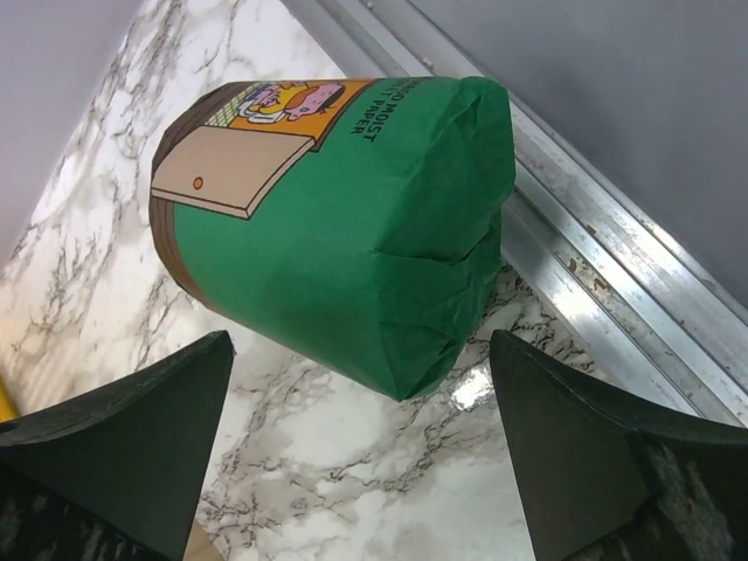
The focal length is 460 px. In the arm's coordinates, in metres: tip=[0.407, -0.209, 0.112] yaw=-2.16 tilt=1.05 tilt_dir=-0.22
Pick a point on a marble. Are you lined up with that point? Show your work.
Marble: pixel (329, 470)
Going straight down, the gripper lands at: (358, 343)
Error right in the picture ≈ -0.089 m
Error up in the picture ≈ -0.082 m
Picture right, in the arm's axes = (cos(yaw), sin(yaw)) = (cos(-2.16), sin(-2.16)) = (-0.556, -0.831)
Picture up, in the arm's axes = (-sin(yaw), cos(yaw)) = (0.831, -0.556)
Move = error right × picture right + error up × picture up = -0.089 × (-0.556, -0.831) + (-0.082) × (0.831, -0.556) = (-0.019, 0.120) m
Goal = tip + move = (0.407, -0.209) + (-0.019, 0.120) = (0.388, -0.089) m
Length of the move = √((-0.019)² + 0.120²) = 0.121 m
Lined up (within 0.02 m)? 0.121 ≥ 0.02, so no
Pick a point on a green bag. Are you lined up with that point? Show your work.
Green bag: pixel (325, 213)
Going straight down, the gripper lands at: (358, 343)
Error right in the picture ≈ 0.001 m
Error up in the picture ≈ 0.039 m
Picture right, in the arm's axes = (cos(yaw), sin(yaw)) = (cos(-2.16), sin(-2.16)) = (-0.556, -0.831)
Picture up, in the arm's axes = (-sin(yaw), cos(yaw)) = (0.831, -0.556)
Move = error right × picture right + error up × picture up = 0.001 × (-0.556, -0.831) + 0.039 × (0.831, -0.556) = (0.032, -0.023) m
Goal = tip + move = (0.407, -0.209) + (0.032, -0.023) = (0.439, -0.232) m
Length of the move = √(0.032² + (-0.023)²) = 0.039 m
Lined up (within 0.02 m)? 0.039 ≥ 0.02, so no
